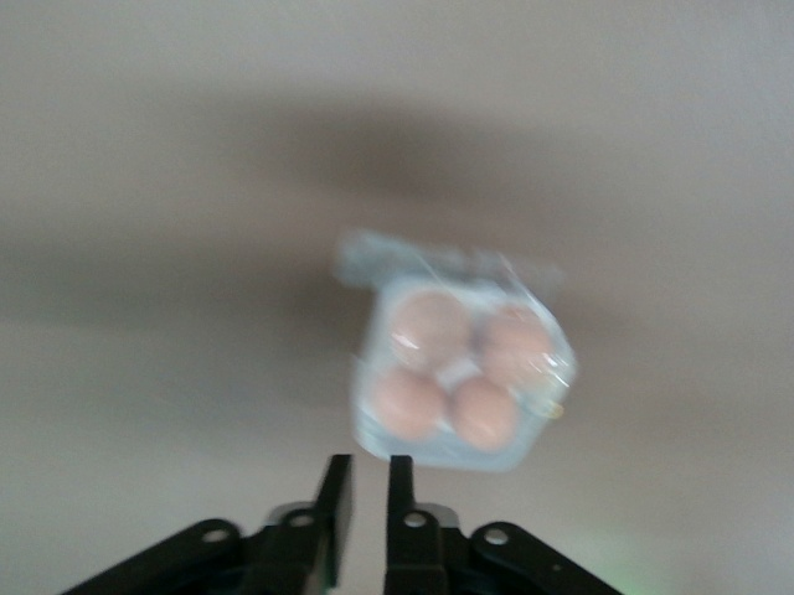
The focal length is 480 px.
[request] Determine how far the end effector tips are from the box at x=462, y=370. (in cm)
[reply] 13.2 cm.
